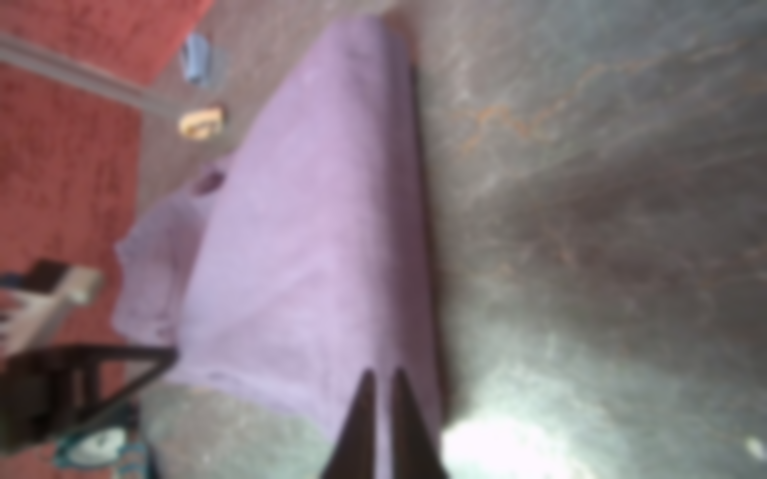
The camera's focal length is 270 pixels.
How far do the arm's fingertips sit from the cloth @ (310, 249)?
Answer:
About 9.7 cm straight-line.
